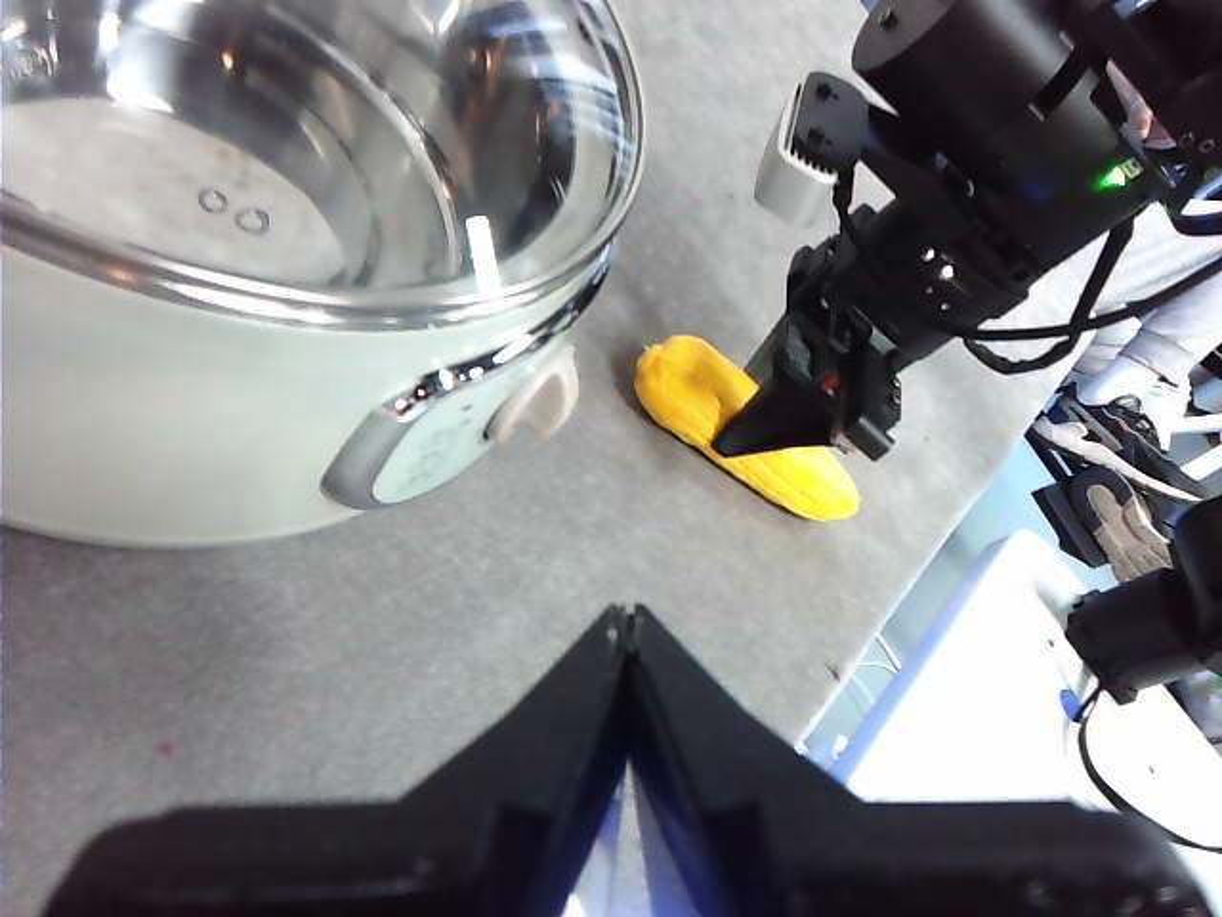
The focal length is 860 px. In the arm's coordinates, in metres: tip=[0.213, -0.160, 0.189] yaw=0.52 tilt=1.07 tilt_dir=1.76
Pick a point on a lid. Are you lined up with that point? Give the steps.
Lid: pixel (358, 163)
Spot straight below the gripper: (307, 883)
Offset right in the picture ≈ -0.043 m (as if seen from straight overhead; perspective puts the point's pixel right of the landing spot)
Offset up in the picture ≈ 0.259 m
Picture right, in the arm's axes = (cos(yaw), sin(yaw)) = (cos(0.52), sin(0.52)) = (0.868, 0.497)
Picture up, in the arm's axes = (-sin(yaw), cos(yaw)) = (-0.497, 0.868)
Move = offset right × picture right + offset up × picture up = -0.043 × (0.868, 0.497) + 0.259 × (-0.497, 0.868) = (-0.166, 0.203) m
Goal = tip + move = (0.213, -0.160) + (-0.166, 0.203) = (0.047, 0.043) m
Distance to move = √((-0.166)² + 0.203²) = 0.262 m
Lined up (within 0.02 m)? 0.262 ≥ 0.02, so no
